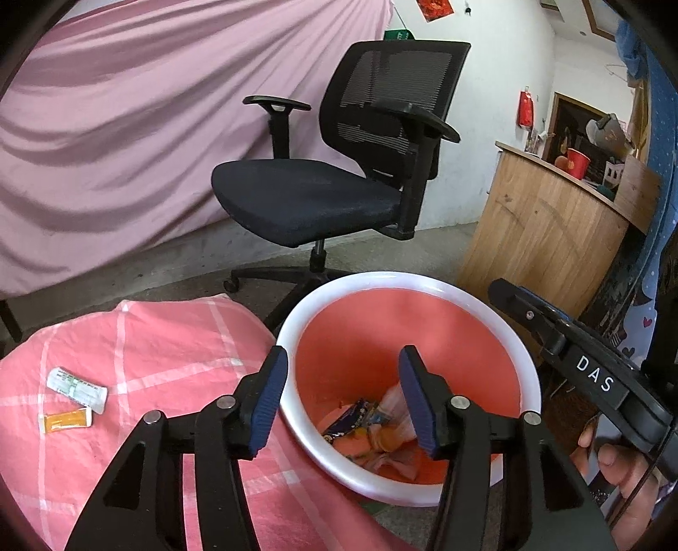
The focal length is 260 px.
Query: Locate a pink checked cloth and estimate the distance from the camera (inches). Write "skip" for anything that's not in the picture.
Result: 148,339, 7.0 in
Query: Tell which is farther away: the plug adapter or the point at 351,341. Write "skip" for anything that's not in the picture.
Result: skip
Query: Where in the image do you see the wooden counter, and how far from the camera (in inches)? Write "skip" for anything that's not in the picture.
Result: 543,237, 19.7 in
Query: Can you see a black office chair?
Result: yes
